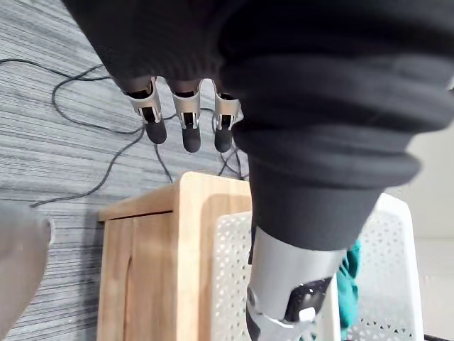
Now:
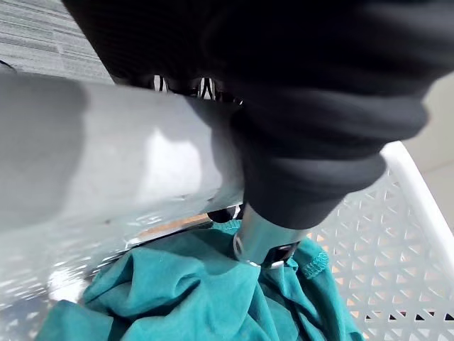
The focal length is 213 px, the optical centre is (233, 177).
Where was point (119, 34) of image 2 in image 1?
on the gripper
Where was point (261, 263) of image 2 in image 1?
on the gripper
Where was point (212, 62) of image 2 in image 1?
on the gripper
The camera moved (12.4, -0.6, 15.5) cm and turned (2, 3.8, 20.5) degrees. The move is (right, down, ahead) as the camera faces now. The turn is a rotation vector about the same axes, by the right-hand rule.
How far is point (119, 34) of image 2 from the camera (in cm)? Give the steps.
In image 1: it moves with the camera, so can't triangulate
Estimated depth ≈ 6.3 cm
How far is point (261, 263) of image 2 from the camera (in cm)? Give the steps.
In image 1: it moves with the camera, so can't triangulate
Estimated depth ≈ 9.3 cm
